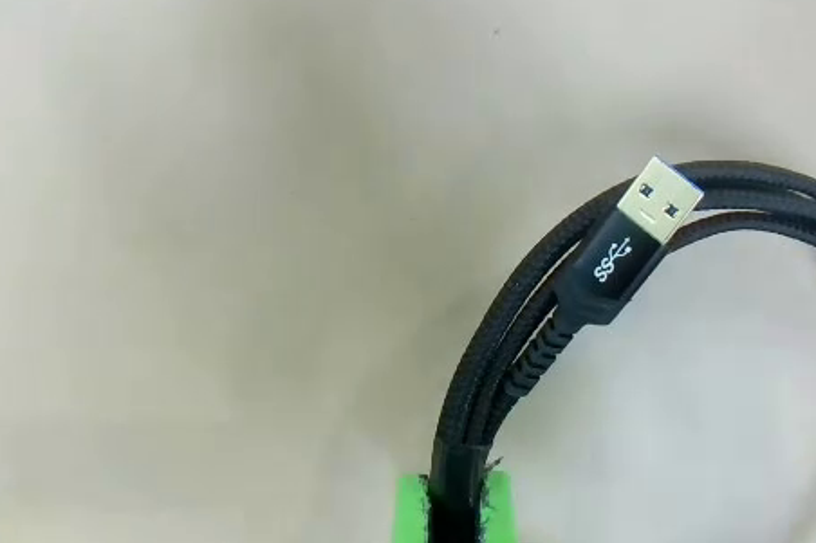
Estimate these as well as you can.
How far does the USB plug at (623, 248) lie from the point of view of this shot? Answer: 11.9 cm, roughly.
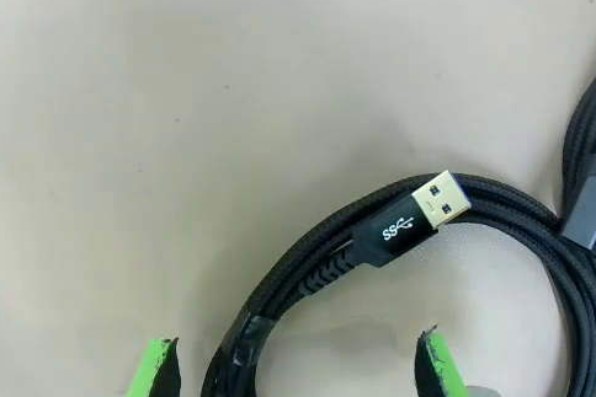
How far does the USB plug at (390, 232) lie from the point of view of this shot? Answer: 12.6 cm, roughly.
